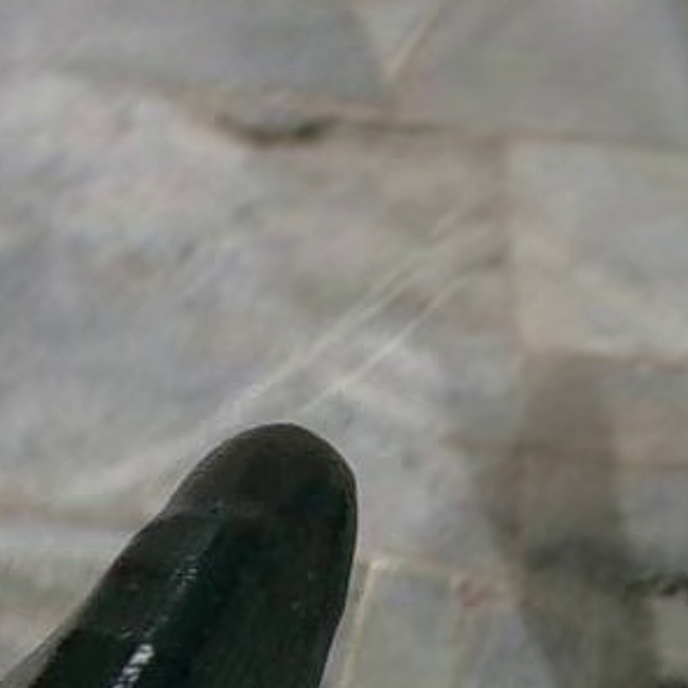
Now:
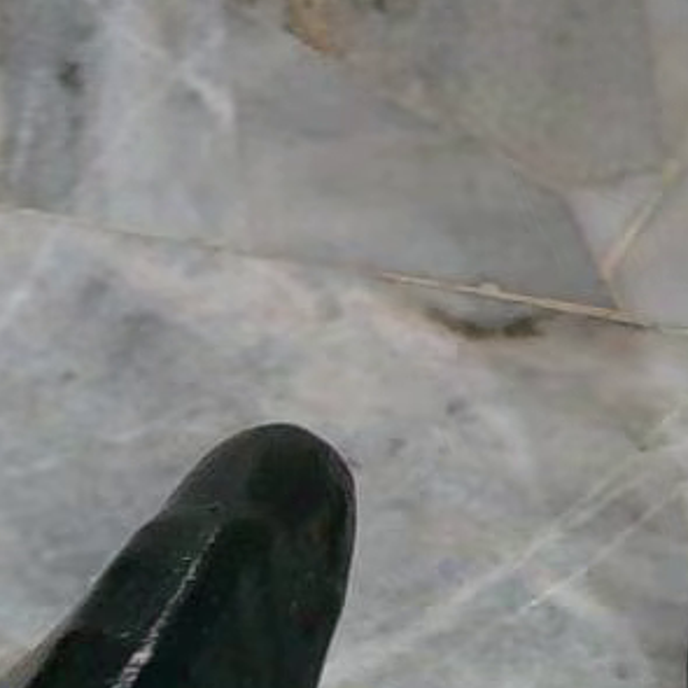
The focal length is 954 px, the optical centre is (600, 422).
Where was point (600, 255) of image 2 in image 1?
[383, 62]
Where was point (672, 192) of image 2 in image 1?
[452, 0]
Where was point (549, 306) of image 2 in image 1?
[334, 112]
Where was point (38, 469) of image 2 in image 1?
out of view
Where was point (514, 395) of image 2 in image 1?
[300, 197]
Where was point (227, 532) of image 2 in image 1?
on the gripper
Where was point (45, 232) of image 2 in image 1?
out of view
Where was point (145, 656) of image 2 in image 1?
on the gripper
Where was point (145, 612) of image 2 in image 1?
on the gripper
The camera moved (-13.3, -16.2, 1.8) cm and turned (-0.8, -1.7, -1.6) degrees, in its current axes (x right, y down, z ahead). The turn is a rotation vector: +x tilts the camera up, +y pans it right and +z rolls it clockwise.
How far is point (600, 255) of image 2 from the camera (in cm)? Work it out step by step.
Same point in image 1: (383, 62)
Lens distortion: small
Without the rotation = (383, 62) rotated by (0.8, 1.7, 1.6) degrees = (422, 43)
Shift in y = 43 − 255 = -212 px
Pixels from centre = 43 − 422 = -379 px
Depth = (focal length × move down − pixels from centre × move ahead) / shift = (954 × (-16.2) − (-379) × 1.8) / (-212) = (-15454.8 − (-682.2)) / (-212) = -14772.6 / (-212) = 69.7 cm
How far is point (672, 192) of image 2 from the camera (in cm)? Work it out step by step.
Same point in image 1: (452, 0)
Lens distortion: small
Without the rotation = (452, 0) rotated by (0.8, 1.7, 1.6) degrees = (492, -18)
Shift in y = -18 − 192 = -210 px
Pixels from centre = -18 − 422 = -440 px
Depth = (focal length × move down − pixels from centre × move ahead) / shift = (954 × (-16.2) − (-440) × 1.8) / (-210) = (-15454.8 − (-792)) / (-210) = -14662.8 / (-210) = 69.8 cm
